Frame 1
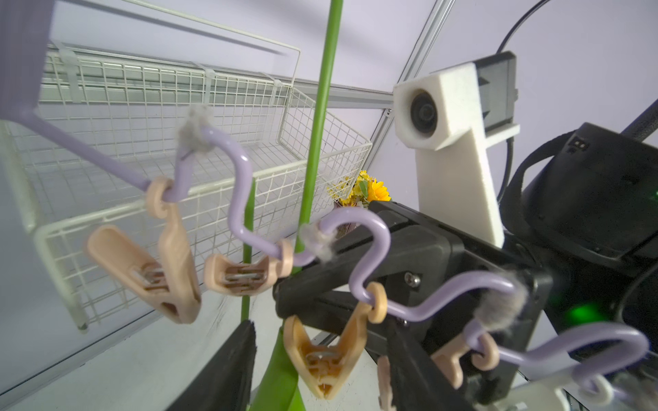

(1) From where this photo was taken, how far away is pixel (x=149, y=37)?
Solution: 20.6cm
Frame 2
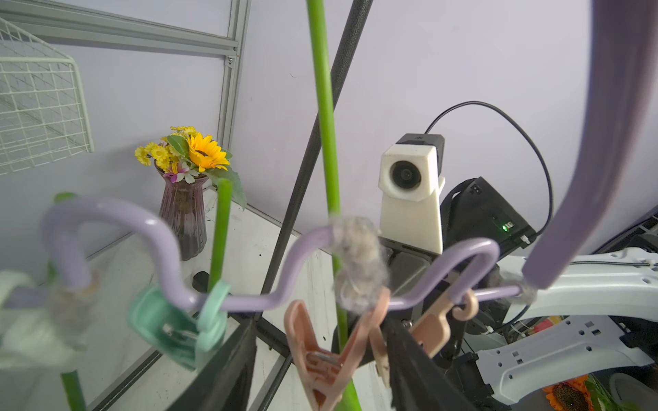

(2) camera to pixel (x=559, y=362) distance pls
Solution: 33.2cm
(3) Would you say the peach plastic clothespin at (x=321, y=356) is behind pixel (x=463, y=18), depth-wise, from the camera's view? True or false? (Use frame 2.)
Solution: false
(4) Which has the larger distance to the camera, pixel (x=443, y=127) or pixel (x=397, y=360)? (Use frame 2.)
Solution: pixel (x=443, y=127)
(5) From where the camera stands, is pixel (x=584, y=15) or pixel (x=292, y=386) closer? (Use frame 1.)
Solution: pixel (x=292, y=386)
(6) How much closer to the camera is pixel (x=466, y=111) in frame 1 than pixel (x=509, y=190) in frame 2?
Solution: 45.1cm
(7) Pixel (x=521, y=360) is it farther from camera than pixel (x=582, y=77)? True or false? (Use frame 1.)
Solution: false
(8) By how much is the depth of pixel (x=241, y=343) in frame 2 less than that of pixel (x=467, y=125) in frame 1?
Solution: 2.1cm
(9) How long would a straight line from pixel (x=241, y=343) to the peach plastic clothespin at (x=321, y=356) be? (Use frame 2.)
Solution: 3.9cm
